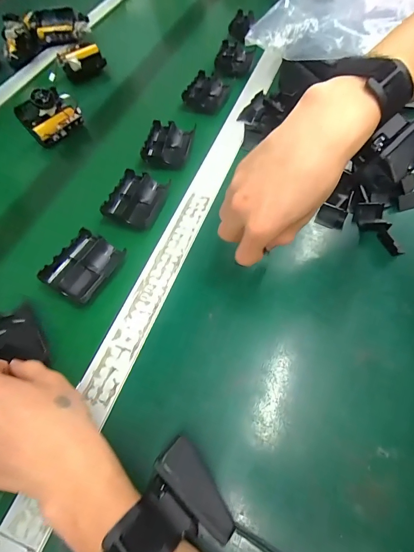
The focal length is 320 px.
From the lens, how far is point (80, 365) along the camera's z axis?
341 millimetres

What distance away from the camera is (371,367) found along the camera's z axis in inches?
12.21

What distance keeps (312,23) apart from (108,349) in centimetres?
51.5

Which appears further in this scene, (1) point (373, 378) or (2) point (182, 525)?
(1) point (373, 378)

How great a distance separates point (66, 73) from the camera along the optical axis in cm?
59.8

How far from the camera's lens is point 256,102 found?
0.512m

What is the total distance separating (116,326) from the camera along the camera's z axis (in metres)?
0.343

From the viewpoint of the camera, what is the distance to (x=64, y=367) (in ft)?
1.093

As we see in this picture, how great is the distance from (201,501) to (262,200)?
22.4 cm

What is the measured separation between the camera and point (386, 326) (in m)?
0.327

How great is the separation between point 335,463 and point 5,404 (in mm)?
262

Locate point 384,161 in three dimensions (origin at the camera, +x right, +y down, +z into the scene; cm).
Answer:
(13.6, -8.8, 24.8)

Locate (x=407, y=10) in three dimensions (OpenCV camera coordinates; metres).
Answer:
(0.268, -0.355, 0.433)

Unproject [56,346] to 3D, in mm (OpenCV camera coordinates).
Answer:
(-158, 74, 340)

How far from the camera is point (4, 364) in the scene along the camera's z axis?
297 millimetres

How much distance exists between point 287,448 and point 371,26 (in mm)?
540

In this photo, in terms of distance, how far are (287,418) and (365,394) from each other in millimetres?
77

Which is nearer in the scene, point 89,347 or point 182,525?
point 182,525

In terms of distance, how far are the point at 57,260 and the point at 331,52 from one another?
0.457m

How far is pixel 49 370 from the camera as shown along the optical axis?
27.8 cm

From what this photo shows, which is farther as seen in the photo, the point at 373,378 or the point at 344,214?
the point at 344,214

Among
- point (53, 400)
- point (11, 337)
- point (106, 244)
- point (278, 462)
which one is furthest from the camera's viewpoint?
point (106, 244)

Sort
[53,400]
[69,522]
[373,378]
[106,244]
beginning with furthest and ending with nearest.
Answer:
[106,244] > [373,378] > [53,400] > [69,522]
